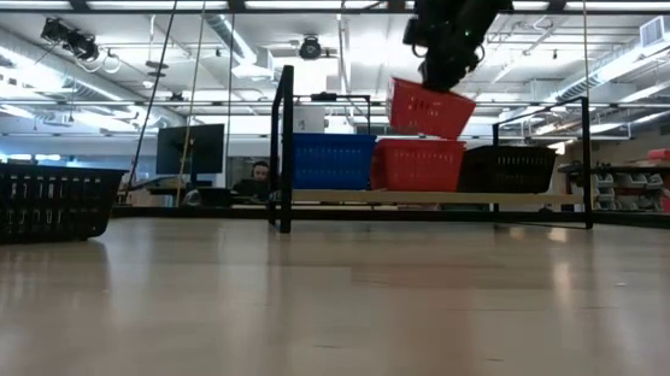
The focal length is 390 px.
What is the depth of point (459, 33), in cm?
58.7
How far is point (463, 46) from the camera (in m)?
0.524
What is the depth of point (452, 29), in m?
0.593
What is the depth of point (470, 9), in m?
0.588
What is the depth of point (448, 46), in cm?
52.3
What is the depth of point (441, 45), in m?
0.524
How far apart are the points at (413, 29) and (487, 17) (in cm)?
11.2
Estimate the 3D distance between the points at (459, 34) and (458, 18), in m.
0.026
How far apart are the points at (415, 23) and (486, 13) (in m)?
0.111
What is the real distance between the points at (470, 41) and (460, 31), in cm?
2.1
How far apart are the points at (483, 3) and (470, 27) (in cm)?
4.0
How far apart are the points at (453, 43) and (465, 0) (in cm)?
12.3
